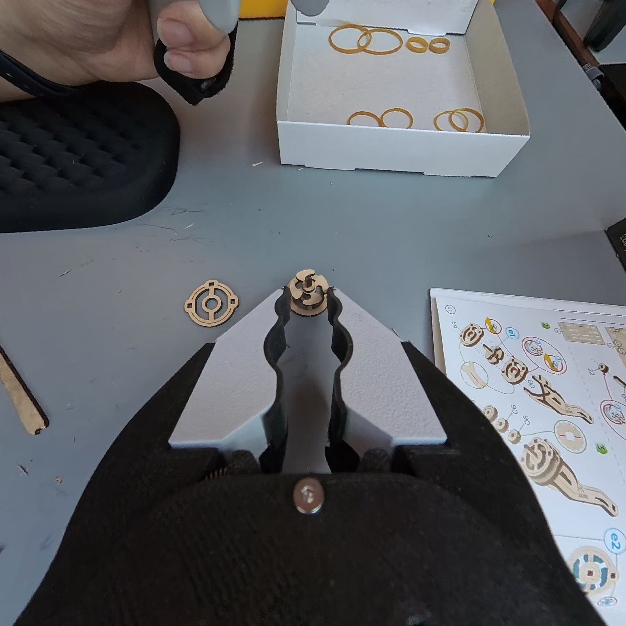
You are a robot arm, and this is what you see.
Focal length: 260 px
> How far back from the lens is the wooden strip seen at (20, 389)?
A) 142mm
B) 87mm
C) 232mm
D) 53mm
A
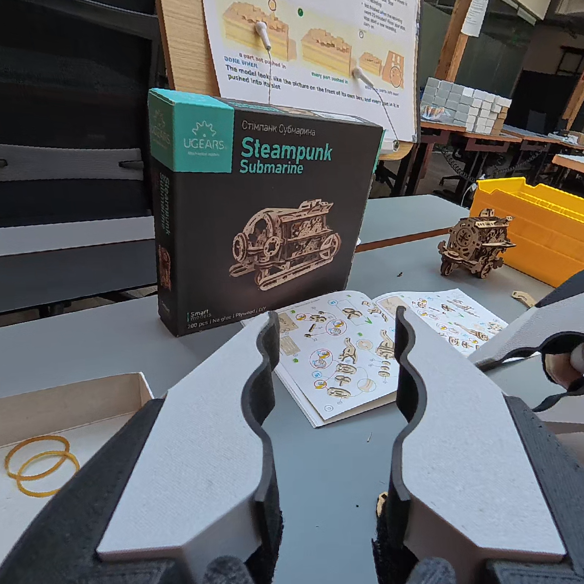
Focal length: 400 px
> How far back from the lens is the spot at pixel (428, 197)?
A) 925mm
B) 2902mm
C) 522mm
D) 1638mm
A
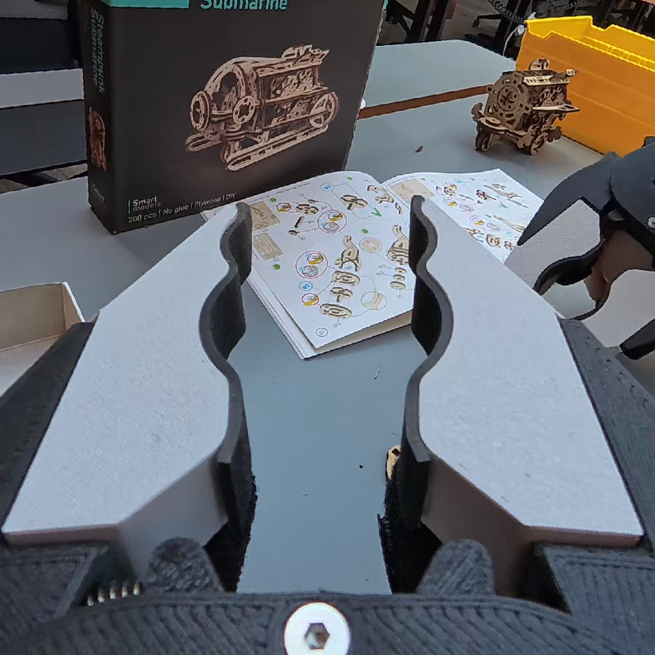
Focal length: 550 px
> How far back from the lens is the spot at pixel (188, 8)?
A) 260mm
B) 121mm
A
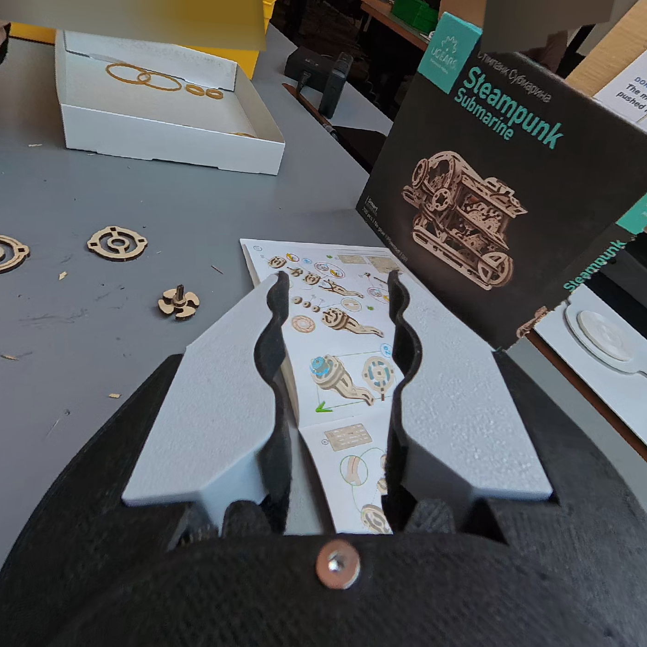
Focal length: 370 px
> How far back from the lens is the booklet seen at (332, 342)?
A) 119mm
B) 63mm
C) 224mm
C
